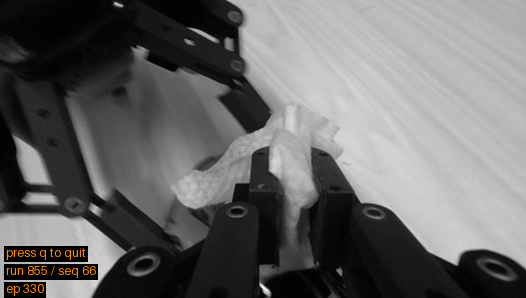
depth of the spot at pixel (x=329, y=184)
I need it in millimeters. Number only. 73
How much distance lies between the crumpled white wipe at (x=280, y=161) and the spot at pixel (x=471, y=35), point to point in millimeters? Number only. 215
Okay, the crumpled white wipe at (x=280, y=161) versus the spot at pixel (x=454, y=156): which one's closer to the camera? crumpled white wipe at (x=280, y=161)
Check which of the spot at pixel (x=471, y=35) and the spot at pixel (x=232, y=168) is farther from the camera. spot at pixel (x=471, y=35)
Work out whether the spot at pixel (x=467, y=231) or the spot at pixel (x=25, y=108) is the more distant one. spot at pixel (x=467, y=231)
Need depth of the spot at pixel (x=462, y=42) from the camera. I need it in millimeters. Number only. 199
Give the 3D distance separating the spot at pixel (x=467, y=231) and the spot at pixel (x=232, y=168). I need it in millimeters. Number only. 124
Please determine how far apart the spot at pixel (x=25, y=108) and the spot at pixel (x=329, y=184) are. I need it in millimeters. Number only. 103
